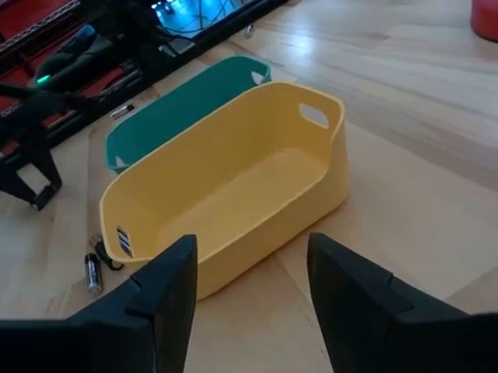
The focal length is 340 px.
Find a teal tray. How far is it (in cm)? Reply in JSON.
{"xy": [175, 112], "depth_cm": 34.2}
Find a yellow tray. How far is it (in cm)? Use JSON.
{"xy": [242, 180], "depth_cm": 26.8}
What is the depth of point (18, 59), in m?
2.17
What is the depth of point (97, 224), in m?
0.34
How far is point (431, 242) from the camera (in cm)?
16.9
